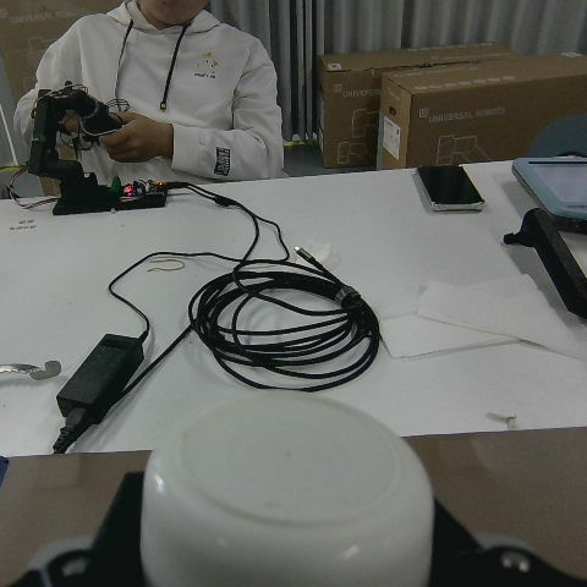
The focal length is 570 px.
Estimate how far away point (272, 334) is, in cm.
63.2
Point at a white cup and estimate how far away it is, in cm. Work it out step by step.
Location: (281, 488)
Endpoints: (143, 489), (431, 489)
Size in the image = 431 - 143 = 288 px
Actual size ≈ 5.8 cm
Distance from the camera = focal length · actual size / size in the image = 570 · 5.8 / 288 = 11.5 cm
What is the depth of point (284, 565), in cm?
9.8
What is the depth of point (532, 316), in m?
0.645
